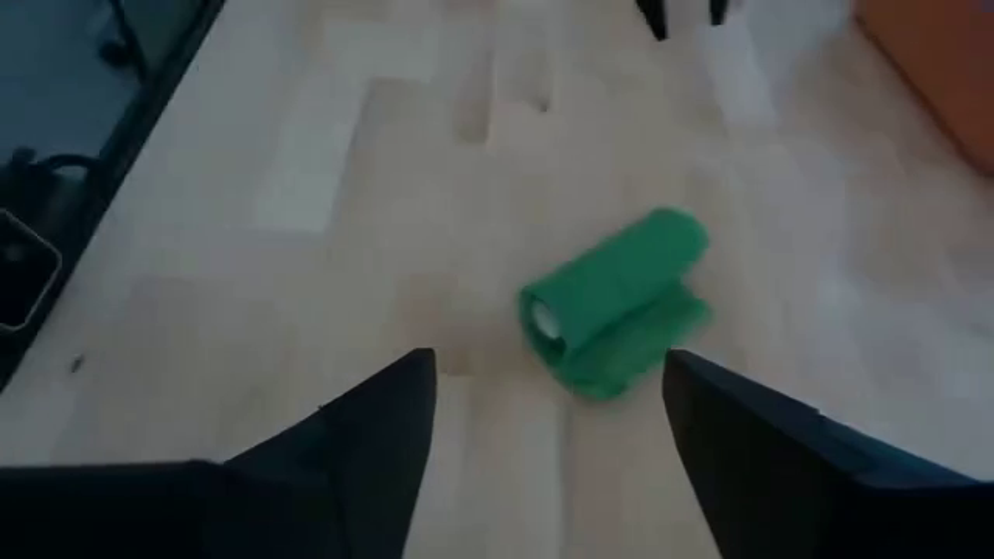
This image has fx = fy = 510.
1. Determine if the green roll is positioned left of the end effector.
no
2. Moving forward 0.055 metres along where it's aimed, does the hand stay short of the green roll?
yes
